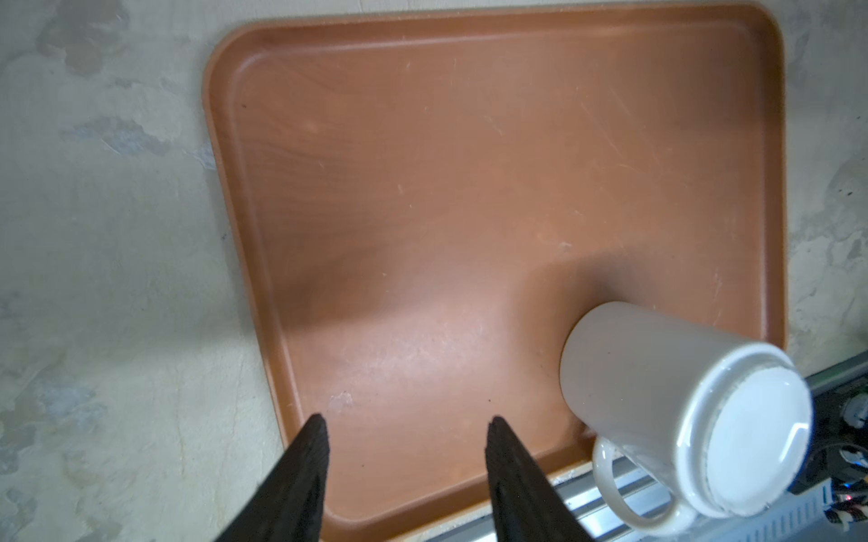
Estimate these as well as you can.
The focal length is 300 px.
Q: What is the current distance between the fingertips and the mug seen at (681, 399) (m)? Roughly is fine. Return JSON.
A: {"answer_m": 0.14}
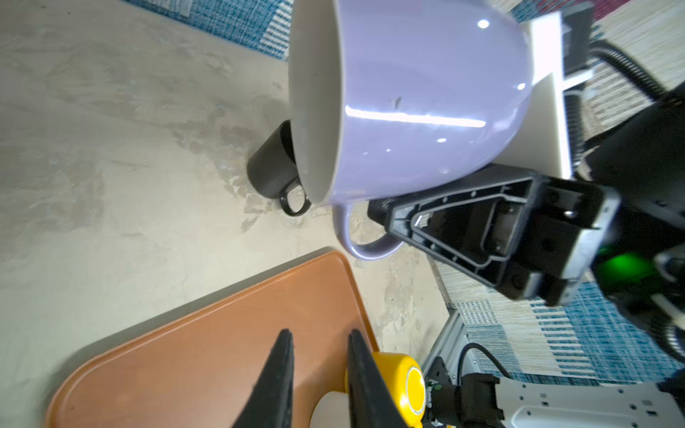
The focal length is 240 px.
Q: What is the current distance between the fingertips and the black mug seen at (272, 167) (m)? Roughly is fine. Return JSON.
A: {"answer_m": 0.28}
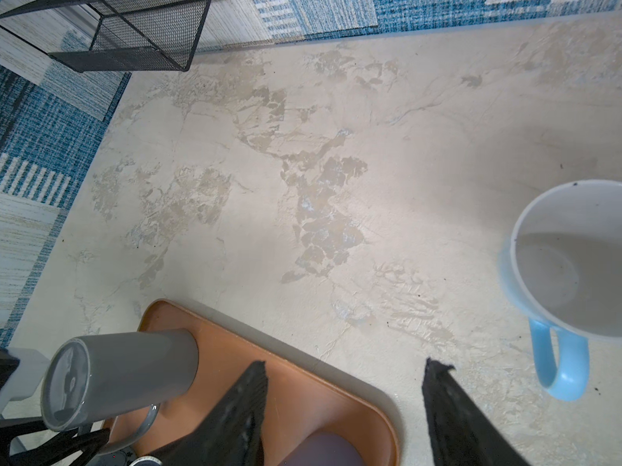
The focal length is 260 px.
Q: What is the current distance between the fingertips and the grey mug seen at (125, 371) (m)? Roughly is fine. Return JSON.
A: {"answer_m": 0.29}
